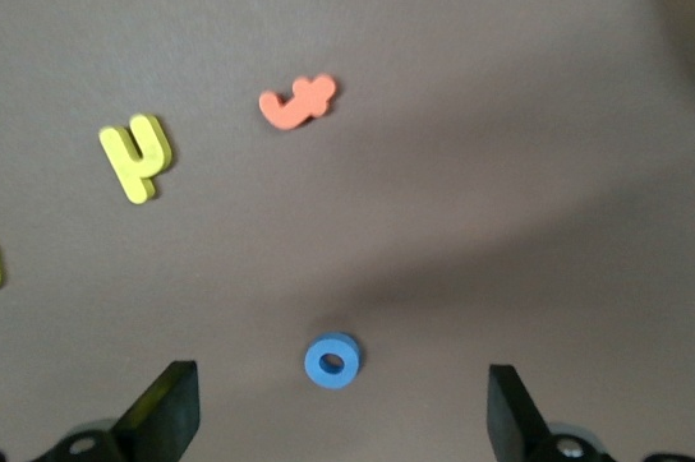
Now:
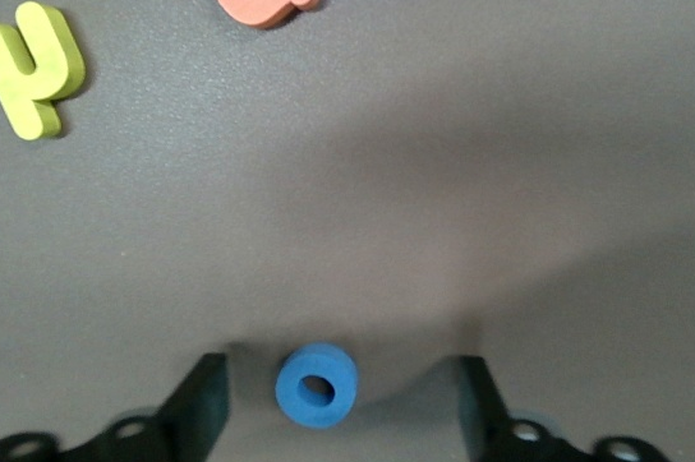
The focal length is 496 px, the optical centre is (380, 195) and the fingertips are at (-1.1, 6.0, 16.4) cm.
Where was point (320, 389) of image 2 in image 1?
[334, 362]
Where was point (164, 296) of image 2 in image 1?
[226, 302]
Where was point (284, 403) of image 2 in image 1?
[310, 372]
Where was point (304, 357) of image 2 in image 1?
[324, 342]
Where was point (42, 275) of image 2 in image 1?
[142, 289]
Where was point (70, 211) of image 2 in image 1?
[161, 247]
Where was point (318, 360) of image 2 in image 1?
[333, 343]
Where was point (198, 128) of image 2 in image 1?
[248, 191]
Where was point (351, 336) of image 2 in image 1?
[356, 328]
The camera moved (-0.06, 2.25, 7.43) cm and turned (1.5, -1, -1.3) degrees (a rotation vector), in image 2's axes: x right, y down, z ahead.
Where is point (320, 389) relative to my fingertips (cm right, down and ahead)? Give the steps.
In image 1: (334, 362)
Lens distortion: small, but the shift is too small to rely on once the turn is undone
Depth by eye: about 15.4 cm
Right of the camera = (x - centre x) * depth / focal length = (320 - 380) * 15.4 / 496 = -1.9 cm
Down from the camera = (y - centre y) * depth / focal length = (389 - 195) * 15.4 / 496 = 6.0 cm
From the fingertips = (right, down, depth) - fingertips = (-1.9, 6.0, 15.4) - (-1.1, 6.0, 16.4) = (-0.8, 0.0, -1.0) cm
Between the fingers? yes
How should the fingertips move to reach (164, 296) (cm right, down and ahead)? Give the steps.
In image 1: (226, 302)
Lens distortion: small
With the camera's turn undone = (226, 302) rotated by (-1.5, 1, 1.3) degrees = (232, 312)
Shift in x = 232 - 164 = 68 px
Pixels from centre = 232 - 380 = -148 px
Depth = (focal length * move right - pixels from centre * move ahead) / shift = (496 * (-0.06) - (-148) * 7.43) / 68 = (-29.76 - (-1099.64)) / 68 = 1069.88 / 68 = 15.7 cm
Right of the camera = (x - centre x) * depth / focal length = (164 - 380) * 15.7 / 496 = -6.8 cm
Down from the camera = (y - centre y) * depth / focal length = (296 - 195) * 15.7 / 496 = 3.2 cm
From the fingertips = (right, down, depth) - fingertips = (-6.8, 3.2, 15.7) - (-1.1, 6.0, 16.4) = (-5.7, -2.8, -0.7) cm
Between the fingers? no
